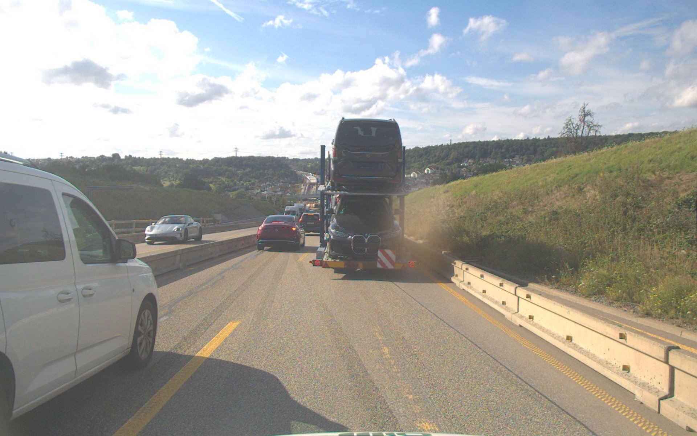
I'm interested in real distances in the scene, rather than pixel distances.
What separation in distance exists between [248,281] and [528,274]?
6.56m

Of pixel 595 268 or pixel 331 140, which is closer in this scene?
pixel 595 268

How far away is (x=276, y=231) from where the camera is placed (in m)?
23.8

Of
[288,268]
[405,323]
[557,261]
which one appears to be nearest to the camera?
[405,323]

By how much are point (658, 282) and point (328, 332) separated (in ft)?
18.3

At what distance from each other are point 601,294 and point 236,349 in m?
6.98

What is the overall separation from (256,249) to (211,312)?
15.9m

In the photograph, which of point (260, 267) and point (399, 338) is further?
point (260, 267)

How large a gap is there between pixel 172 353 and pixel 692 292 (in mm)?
7094

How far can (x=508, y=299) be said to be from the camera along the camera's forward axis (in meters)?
9.41

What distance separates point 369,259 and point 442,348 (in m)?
8.87

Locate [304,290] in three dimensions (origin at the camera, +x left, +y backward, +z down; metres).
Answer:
(1.01, -12.04, 1.48)

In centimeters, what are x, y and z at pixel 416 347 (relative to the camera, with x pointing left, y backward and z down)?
(-72, -682, 148)

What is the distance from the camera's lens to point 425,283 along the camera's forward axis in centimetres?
1311

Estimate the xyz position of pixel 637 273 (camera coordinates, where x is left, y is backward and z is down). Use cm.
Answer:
(-512, -1058, 101)

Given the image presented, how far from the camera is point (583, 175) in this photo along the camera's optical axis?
124 ft

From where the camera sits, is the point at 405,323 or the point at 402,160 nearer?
the point at 405,323

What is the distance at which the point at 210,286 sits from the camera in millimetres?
12386

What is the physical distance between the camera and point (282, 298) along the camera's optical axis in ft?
35.5

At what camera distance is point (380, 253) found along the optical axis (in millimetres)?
13399

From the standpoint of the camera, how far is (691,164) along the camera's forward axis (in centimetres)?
2567

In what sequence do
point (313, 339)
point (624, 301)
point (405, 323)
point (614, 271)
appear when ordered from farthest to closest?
point (614, 271), point (624, 301), point (405, 323), point (313, 339)

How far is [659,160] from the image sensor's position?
29557mm
